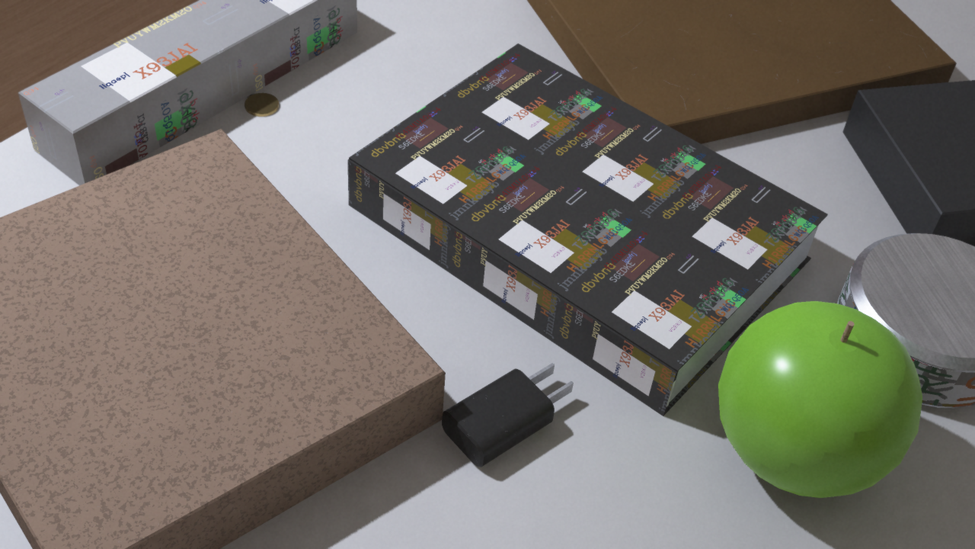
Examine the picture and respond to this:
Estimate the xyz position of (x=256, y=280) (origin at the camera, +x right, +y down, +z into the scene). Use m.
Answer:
(-0.102, 0.003, 0.526)

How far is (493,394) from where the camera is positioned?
51.6 cm

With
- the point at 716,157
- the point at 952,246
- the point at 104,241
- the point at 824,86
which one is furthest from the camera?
the point at 824,86

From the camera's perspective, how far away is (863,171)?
657 millimetres

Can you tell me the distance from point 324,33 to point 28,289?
0.249m

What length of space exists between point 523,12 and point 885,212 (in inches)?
9.88

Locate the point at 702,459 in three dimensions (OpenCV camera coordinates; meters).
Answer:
(0.093, 0.080, 0.519)

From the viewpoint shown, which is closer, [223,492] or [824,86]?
[223,492]

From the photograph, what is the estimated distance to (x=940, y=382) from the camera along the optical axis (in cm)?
53.0

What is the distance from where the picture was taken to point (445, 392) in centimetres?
53.4

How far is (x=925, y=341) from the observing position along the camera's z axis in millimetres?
527

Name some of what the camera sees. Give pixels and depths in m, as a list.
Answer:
- book (586, 220): 0.570 m
- box (174, 78): 0.612 m

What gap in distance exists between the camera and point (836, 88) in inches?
26.54

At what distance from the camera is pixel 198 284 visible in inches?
20.54

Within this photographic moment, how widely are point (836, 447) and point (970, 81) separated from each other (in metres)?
0.302

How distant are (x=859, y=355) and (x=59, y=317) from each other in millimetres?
328

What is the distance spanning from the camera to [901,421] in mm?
465

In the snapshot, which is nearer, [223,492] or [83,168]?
[223,492]
